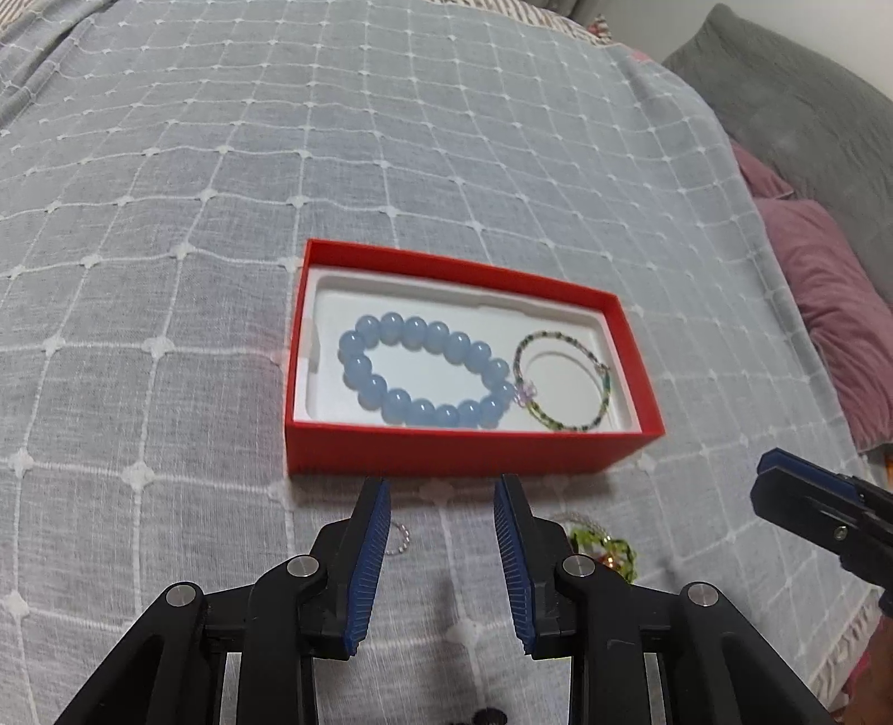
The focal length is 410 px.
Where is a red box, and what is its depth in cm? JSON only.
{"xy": [317, 446], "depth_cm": 14.9}
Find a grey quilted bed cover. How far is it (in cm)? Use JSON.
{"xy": [178, 144], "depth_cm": 27.1}
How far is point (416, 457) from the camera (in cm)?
16.9
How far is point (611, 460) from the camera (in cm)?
21.5
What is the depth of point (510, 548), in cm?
9.1
